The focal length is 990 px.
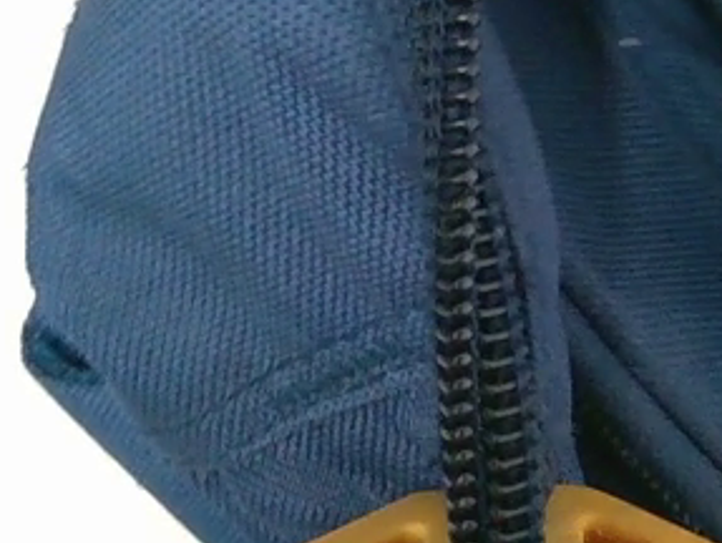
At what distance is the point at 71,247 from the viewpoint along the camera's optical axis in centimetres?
10.8

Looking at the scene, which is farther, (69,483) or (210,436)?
(69,483)

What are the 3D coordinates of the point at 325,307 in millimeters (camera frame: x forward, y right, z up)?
(95, -3, -3)

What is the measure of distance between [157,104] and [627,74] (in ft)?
0.276

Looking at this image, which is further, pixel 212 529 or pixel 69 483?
pixel 69 483

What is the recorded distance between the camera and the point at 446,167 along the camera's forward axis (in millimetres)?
78

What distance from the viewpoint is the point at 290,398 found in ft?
0.330

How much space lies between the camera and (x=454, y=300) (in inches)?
3.00

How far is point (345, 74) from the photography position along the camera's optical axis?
87 millimetres

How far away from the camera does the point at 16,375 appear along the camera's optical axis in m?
0.176

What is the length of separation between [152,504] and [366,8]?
119 mm

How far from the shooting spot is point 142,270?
10.4cm

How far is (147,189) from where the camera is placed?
10.0 cm

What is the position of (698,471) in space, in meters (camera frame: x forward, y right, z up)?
(0.140, 0.048, -0.029)

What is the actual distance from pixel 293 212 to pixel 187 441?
0.096 ft

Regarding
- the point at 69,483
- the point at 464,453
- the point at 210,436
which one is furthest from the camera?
the point at 69,483

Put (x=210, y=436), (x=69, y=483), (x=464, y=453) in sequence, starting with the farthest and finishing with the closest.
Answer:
1. (x=69, y=483)
2. (x=210, y=436)
3. (x=464, y=453)

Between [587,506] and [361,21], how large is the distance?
0.152ft

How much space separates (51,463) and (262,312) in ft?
0.308

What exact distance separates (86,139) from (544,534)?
2.28 inches

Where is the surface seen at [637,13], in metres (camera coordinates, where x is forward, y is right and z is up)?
(0.150, 0.044, 0.041)

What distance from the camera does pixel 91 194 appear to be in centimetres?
10.4
